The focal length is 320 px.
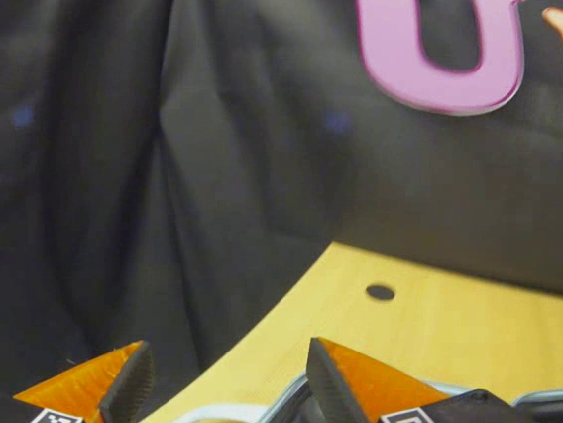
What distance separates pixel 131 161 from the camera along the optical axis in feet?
1.853

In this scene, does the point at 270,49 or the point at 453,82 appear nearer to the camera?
the point at 453,82

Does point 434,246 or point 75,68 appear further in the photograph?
point 434,246

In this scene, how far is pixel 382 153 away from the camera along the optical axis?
54.6 centimetres

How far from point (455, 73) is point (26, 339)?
94.6 centimetres

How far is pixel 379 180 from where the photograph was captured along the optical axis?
0.570 m

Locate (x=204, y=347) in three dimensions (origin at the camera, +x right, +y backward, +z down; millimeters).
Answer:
(-205, -803, 436)

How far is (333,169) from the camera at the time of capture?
0.600m

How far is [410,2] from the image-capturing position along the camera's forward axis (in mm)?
395

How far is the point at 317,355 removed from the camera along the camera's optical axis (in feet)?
0.408

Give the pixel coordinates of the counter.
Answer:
(489, 337)

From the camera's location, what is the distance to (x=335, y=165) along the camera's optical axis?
23.39 inches

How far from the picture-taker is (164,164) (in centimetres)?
64.6

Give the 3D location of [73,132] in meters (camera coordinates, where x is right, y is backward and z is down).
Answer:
(-0.361, -0.457, -0.163)

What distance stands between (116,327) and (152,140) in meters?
0.481

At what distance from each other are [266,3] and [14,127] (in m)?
0.528

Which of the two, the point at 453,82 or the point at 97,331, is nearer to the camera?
the point at 453,82

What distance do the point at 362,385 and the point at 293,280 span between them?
0.642 meters
